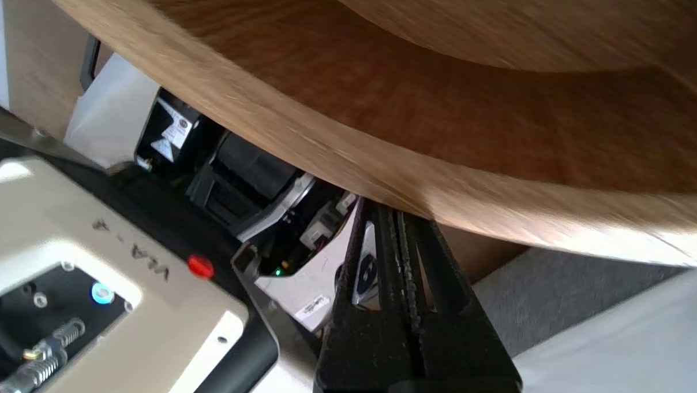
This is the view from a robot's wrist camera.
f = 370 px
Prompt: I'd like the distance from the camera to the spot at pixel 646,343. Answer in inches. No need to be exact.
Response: 14 inches

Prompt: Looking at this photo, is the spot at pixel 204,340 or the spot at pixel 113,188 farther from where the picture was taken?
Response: the spot at pixel 113,188

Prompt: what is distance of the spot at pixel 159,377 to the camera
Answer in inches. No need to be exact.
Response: 7 inches

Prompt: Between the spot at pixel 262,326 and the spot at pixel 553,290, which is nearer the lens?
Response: the spot at pixel 262,326

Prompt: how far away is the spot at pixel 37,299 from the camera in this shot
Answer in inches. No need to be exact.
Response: 11 inches

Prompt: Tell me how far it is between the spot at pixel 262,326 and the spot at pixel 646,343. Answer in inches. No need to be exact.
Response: 15 inches

